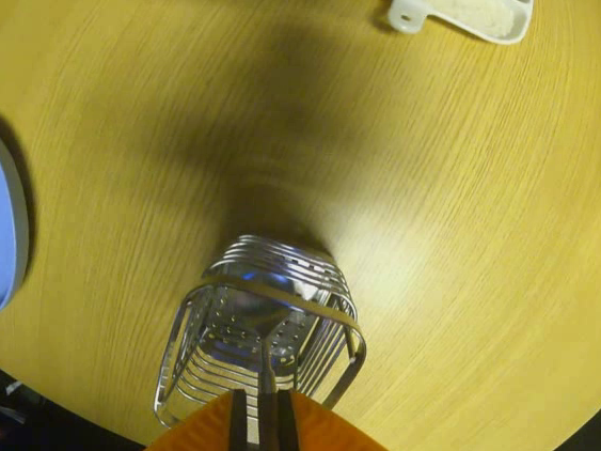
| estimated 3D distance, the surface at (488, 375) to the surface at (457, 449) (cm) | 11.6 |
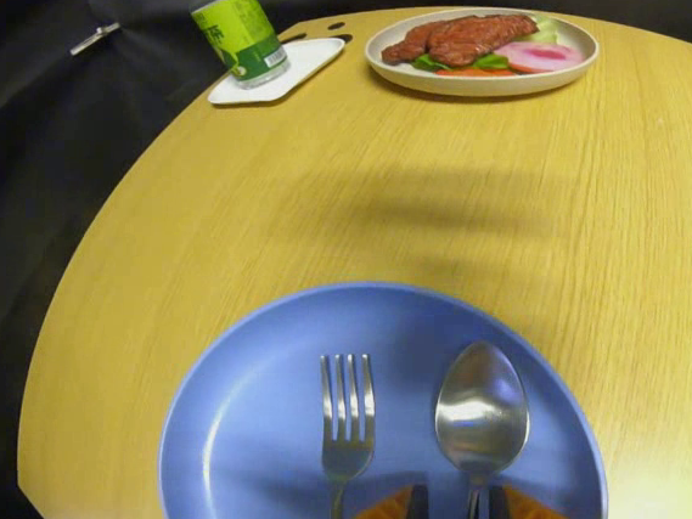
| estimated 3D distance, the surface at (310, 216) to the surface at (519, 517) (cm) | 22.0 |
